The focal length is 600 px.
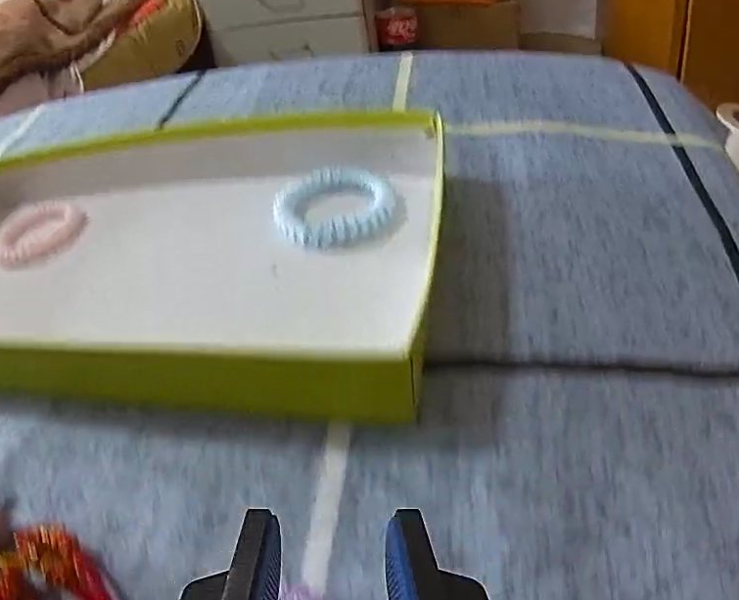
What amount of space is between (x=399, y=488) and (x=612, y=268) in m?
0.12

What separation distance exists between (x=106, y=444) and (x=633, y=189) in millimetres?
247

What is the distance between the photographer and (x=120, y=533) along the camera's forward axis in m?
0.16

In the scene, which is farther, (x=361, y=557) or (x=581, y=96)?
(x=581, y=96)

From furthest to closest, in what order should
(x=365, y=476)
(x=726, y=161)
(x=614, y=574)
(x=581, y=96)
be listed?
(x=581, y=96) → (x=726, y=161) → (x=365, y=476) → (x=614, y=574)

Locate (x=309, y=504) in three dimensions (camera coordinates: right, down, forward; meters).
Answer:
(-0.017, 0.058, 0.164)

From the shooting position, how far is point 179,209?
11.13 inches

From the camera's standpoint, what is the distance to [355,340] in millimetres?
208

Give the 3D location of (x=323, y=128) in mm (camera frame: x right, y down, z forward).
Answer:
(-21, -81, 276)

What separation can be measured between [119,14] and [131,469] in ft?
4.10

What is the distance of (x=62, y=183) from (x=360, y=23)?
1146mm

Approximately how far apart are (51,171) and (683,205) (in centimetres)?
33.3

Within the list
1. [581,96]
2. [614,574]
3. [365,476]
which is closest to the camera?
[614,574]

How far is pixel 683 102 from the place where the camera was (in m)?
0.33

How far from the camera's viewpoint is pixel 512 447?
17.0 cm

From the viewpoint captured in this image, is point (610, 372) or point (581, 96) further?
point (581, 96)

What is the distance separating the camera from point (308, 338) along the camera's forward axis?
0.692 feet

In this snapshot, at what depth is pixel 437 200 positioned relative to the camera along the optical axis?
8.24 inches

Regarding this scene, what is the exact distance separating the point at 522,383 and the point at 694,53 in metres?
0.97

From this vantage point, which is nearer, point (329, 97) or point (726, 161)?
point (726, 161)

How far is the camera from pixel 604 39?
1.48 m

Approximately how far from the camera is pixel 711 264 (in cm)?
22.0

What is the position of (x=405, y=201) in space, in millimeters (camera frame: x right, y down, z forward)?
(16, -44, 267)
